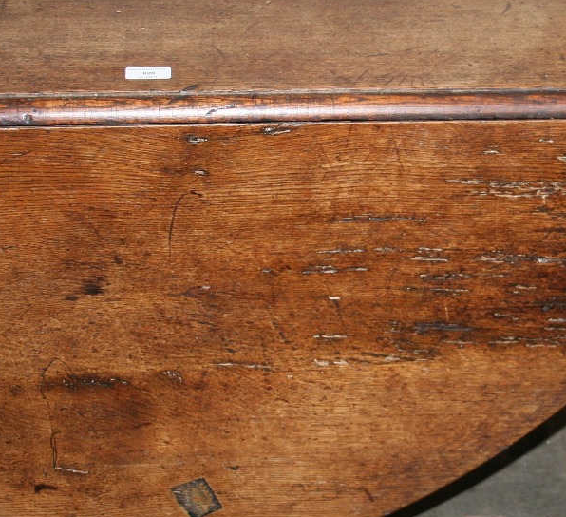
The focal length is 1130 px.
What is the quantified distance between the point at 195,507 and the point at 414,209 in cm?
51

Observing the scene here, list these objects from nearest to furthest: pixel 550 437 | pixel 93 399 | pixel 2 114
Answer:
pixel 2 114
pixel 93 399
pixel 550 437

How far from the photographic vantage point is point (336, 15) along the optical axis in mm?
1312

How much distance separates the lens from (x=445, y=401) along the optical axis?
1367mm

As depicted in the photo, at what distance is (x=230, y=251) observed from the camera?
1246mm

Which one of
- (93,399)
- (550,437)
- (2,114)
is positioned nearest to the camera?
(2,114)

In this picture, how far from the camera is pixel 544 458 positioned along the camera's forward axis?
79.8 inches

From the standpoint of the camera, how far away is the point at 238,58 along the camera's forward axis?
123 centimetres

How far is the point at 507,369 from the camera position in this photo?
1340 millimetres

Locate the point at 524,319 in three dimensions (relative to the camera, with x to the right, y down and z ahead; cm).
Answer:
(28, 7, 130)

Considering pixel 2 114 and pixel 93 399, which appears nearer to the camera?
pixel 2 114

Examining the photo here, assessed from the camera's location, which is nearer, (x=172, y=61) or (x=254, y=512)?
(x=172, y=61)

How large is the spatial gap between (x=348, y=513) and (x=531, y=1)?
0.68 meters

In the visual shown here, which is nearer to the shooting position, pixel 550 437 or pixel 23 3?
pixel 23 3

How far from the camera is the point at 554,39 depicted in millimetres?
1251

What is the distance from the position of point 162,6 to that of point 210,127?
10.0 inches

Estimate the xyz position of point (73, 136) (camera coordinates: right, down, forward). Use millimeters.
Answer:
(-211, -123, 1163)

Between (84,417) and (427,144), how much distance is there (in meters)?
0.54

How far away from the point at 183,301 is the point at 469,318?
329 millimetres

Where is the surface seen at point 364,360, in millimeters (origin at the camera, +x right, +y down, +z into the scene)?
(96, 120, 1332)

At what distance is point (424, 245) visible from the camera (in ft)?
4.10

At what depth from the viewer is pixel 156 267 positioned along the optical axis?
1.26 metres

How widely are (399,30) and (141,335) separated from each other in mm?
452
